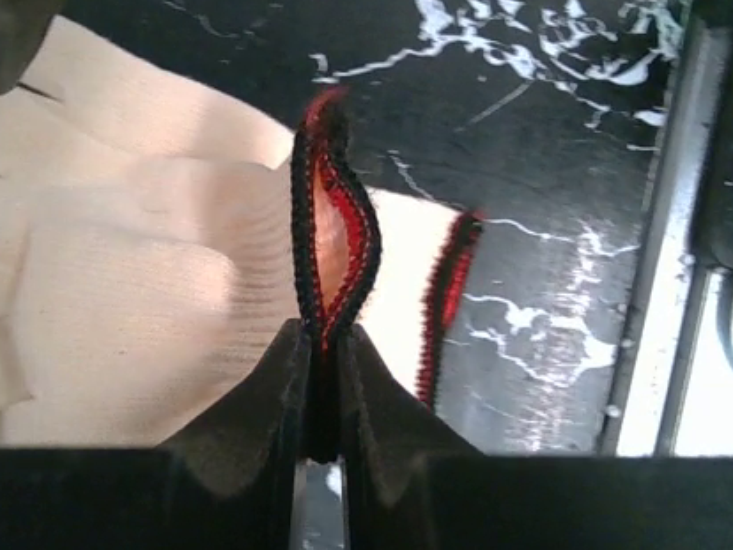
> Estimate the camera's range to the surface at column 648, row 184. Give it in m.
0.244 m
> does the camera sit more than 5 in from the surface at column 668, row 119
yes
